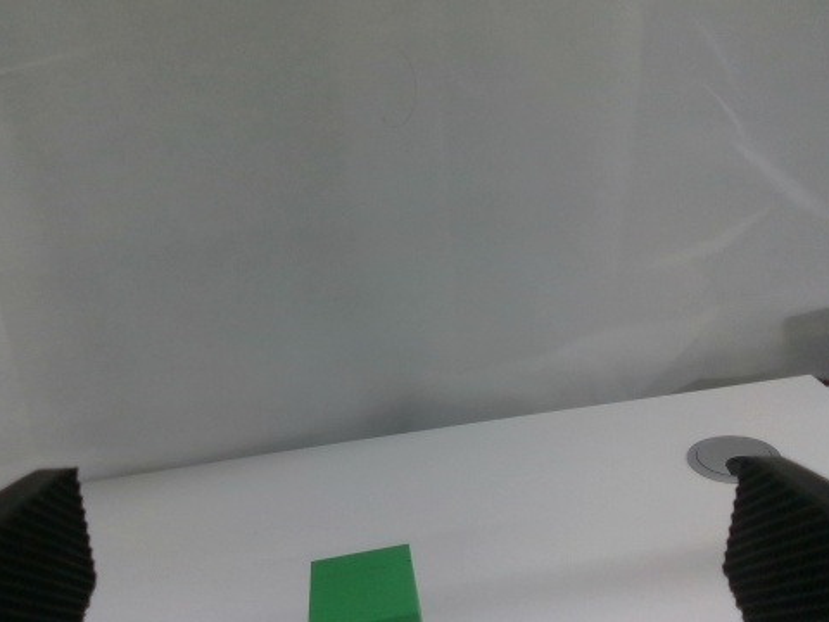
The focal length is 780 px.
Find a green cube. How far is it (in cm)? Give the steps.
Position in the image: (361, 581)
Edge pixels: (311, 583), (415, 583)
Apparent size = 415 - 311 = 104 px
Physical size ≈ 5.1 cm
Distance from the camera = focal length · physical size / apparent size = 780 · 5.1 / 104 = 38.2 cm
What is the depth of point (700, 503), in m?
0.475
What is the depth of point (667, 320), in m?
0.633
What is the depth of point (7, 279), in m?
0.566
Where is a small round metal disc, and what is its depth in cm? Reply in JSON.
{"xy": [715, 450], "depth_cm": 52.8}
